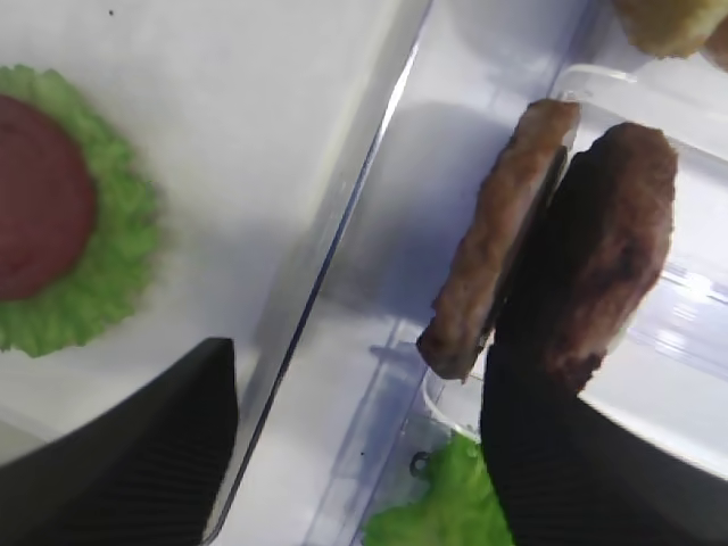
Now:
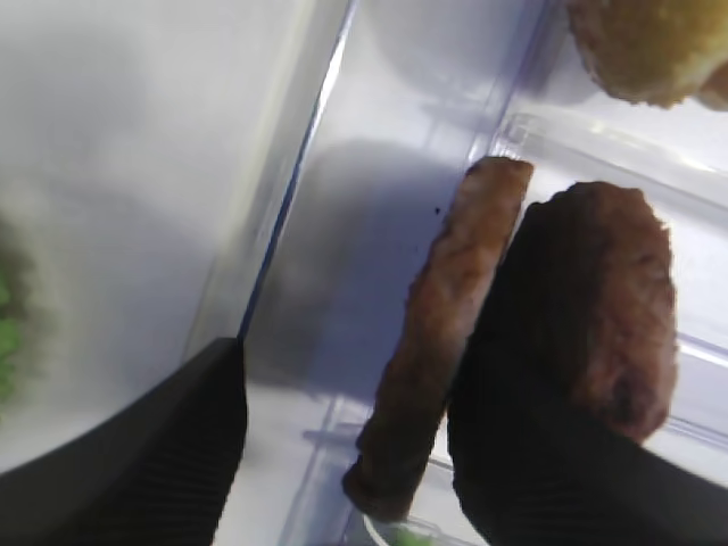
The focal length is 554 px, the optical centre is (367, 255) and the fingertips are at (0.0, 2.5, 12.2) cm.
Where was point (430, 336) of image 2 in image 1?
[496, 211]
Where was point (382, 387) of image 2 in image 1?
[456, 259]
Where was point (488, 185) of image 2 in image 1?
[544, 113]
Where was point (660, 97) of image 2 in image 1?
[679, 49]
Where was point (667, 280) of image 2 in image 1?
[669, 183]
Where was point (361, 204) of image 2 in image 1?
[432, 155]
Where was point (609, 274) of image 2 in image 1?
[625, 175]
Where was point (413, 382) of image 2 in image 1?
[480, 247]
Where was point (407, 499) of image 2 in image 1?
[469, 362]
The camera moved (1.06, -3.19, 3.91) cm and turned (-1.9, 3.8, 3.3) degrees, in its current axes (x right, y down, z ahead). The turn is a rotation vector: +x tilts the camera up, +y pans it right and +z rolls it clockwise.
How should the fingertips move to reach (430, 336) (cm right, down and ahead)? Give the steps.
In image 1: (496, 211)
Lens distortion: small
Corrected for the turn = (496, 211) rotated by (1.9, -3.8, -3.3) degrees = (455, 187)
Parallax in y = 187 - 336 = -149 px
Pixels from centre = 187 - 255 = -68 px
Depth = (focal length × move down - pixels from centre × move ahead) / parallax = (554 × (-3.19) - (-68) × 3.91) / (-149) = (-1767.26 - (-265.88)) / (-149) = -1501.38 / (-149) = 10.1 cm
Right of the camera = (x - centre x) × depth / focal length = (430 - 367) × 10.1 / 554 = 1.1 cm
Down from the camera = (y - centre y) × depth / focal length = (336 - 255) × 10.1 / 554 = 1.5 cm
Offset = (right, down, depth) - fingertips = (1.1, 1.5, 10.1) - (0.0, 2.5, 12.2) = (1.1, -1.0, -2.1) cm
Between the fingers? maybe
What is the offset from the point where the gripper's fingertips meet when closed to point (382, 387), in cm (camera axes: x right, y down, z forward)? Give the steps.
In image 1: (456, 259)
Lens distortion: small
Corrected for the turn = (456, 259) rotated by (1.9, -3.8, -3.3) degrees = (418, 237)
Parallax in y = 237 - 387 = -150 px
Pixels from centre = 237 - 255 = -18 px
Depth = (focal length × move down - pixels from centre × move ahead) / parallax = (554 × (-3.19) - (-18) × 3.91) / (-150) = (-1767.26 - (-70.38)) / (-150) = -1696.88 / (-150) = 11.3 cm
Right of the camera = (x - centre x) × depth / focal length = (382 - 367) × 11.3 / 554 = 0.3 cm
Down from the camera = (y - centre y) × depth / focal length = (387 - 255) × 11.3 / 554 = 2.7 cm
Offset = (right, down, depth) - fingertips = (0.3, 2.7, 11.3) - (0.0, 2.5, 12.2) = (0.3, 0.2, -0.9) cm
Between the fingers? yes
